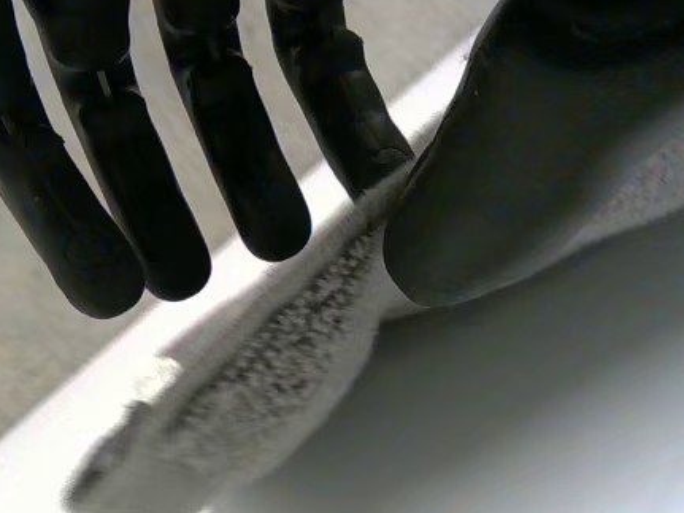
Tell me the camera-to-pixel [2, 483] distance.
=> 0.453 meters
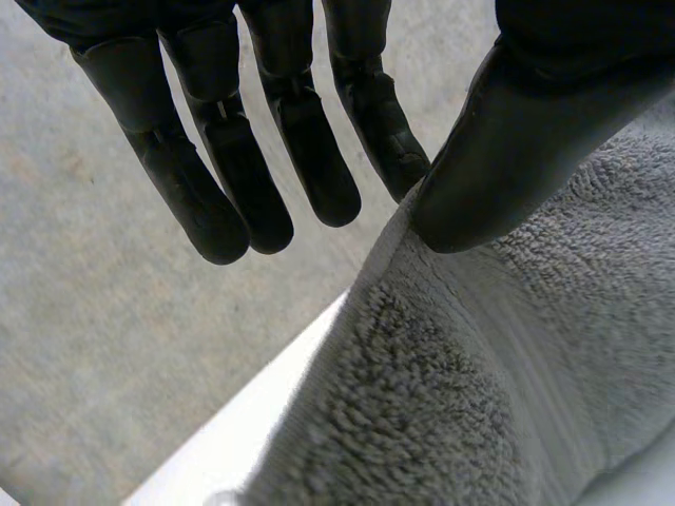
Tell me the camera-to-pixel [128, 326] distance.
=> 0.584 meters
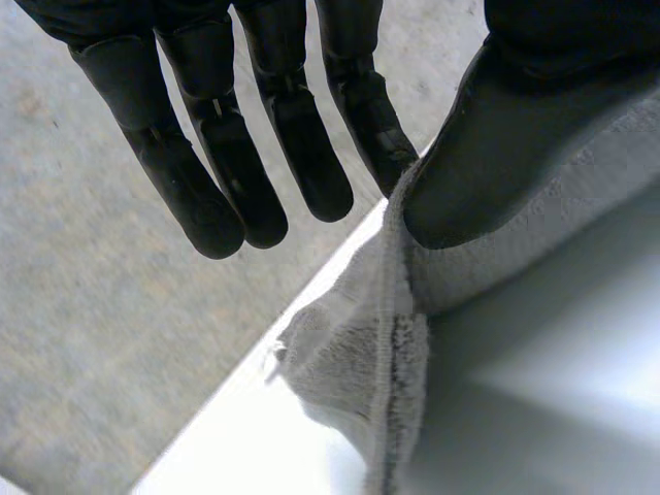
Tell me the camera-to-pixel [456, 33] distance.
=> 0.723 meters
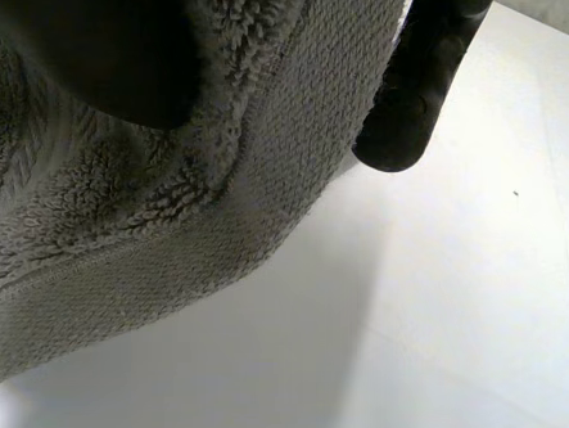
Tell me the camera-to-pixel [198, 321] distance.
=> 0.164 meters
